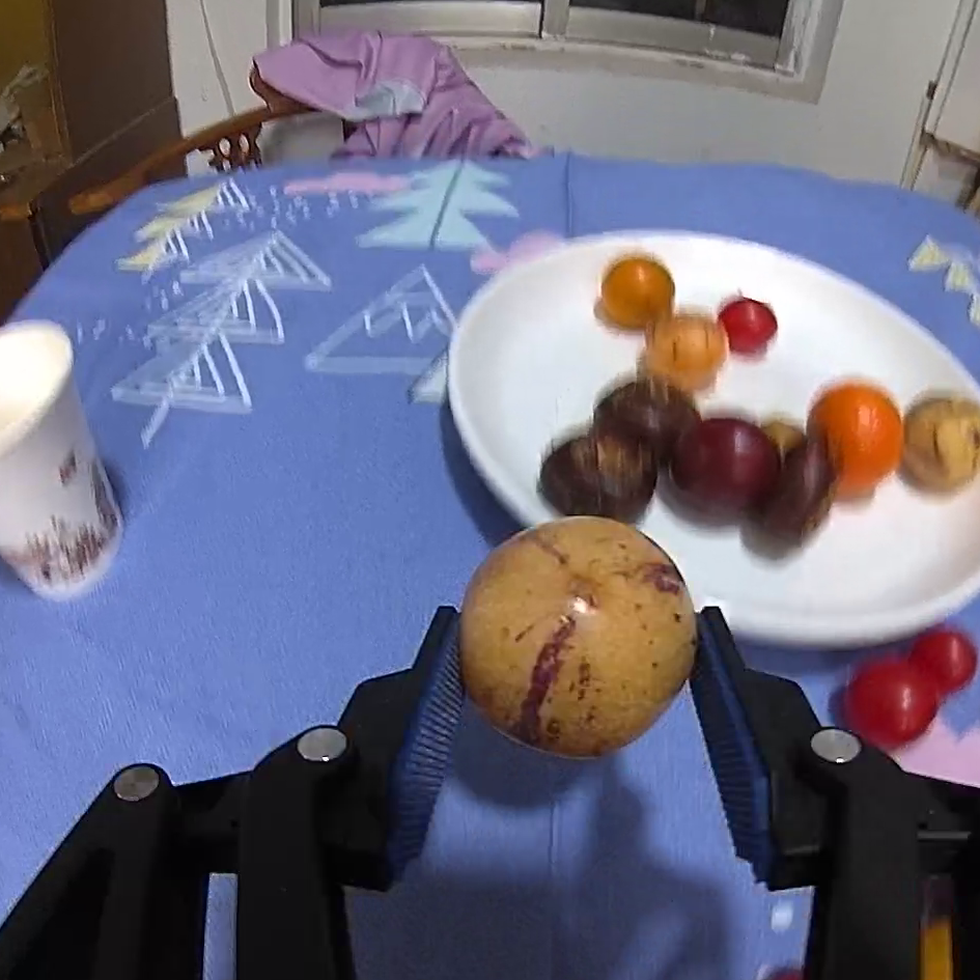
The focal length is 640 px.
What's the distance between the speckled tan fruit located at x=577, y=619 and the white oval plate located at x=888, y=568 (centimeters)?
17.9
Tell me how wide the speckled tan fruit located at x=577, y=619 is. [centimeters]
4.1
farther from camera: the white oval plate or the purple cloth?
purple cloth
What is the distance between the camera and the paper cup located at x=35, y=507 (centimeters)?
15.4
distance the paper cup located at x=35, y=507 and the purple cloth located at x=410, y=95
[centimeters]
90.4
